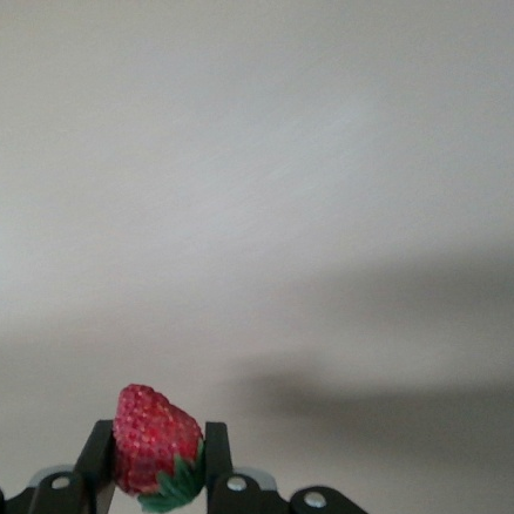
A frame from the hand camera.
(1) How wide is the strawberry, for grasping purposes?
Solution: approx. 27 millimetres
(2) How far away from the viewer does the strawberry sit?
Solution: approx. 138 millimetres
